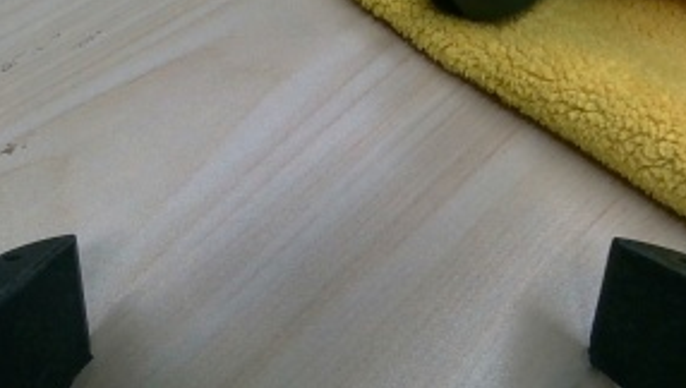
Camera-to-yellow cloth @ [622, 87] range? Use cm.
11.7 cm.
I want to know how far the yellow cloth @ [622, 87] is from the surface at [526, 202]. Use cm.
3.1 cm.
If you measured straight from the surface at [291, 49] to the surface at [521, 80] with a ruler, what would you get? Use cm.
5.5 cm.
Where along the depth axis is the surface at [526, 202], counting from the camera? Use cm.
11.6 cm.
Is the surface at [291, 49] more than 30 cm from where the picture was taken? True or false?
False.
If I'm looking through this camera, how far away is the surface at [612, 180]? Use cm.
12.0 cm.
